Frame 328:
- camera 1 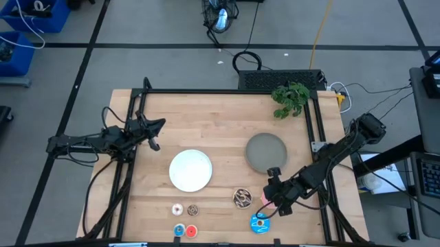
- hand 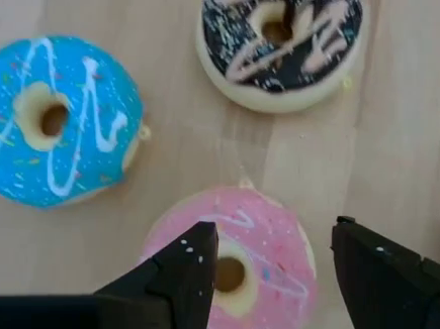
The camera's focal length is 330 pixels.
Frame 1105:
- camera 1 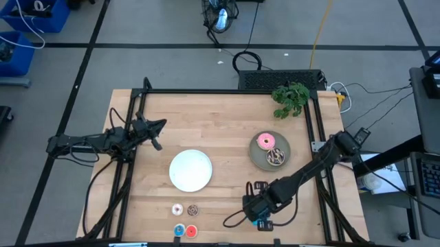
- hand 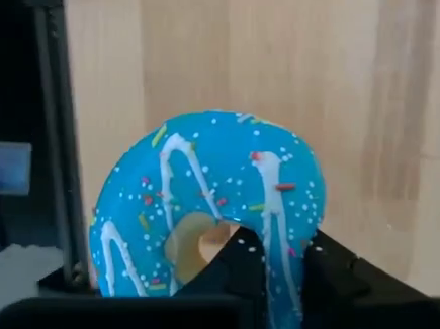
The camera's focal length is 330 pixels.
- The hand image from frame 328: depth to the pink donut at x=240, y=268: 5.9 in.
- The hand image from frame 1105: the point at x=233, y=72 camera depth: 6.4 in.
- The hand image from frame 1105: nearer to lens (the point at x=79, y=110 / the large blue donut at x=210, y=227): The large blue donut at x=210, y=227.
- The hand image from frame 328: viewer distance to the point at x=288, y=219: 6.0 in.
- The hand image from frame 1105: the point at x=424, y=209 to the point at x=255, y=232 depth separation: 2.5 in.
